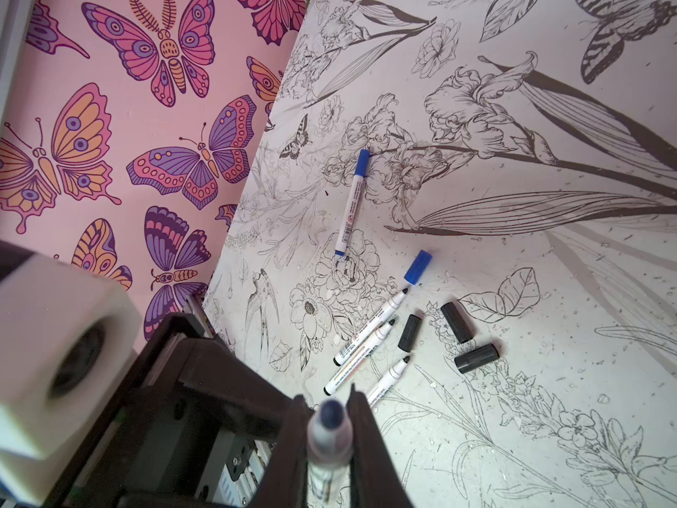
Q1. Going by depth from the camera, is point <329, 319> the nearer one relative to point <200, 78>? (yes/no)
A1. Yes

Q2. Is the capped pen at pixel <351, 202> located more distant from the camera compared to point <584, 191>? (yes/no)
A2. Yes

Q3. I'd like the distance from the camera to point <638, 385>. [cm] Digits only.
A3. 19.8

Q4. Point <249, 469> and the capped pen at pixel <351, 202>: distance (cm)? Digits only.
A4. 39.5

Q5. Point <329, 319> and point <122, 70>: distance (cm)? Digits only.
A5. 54.3

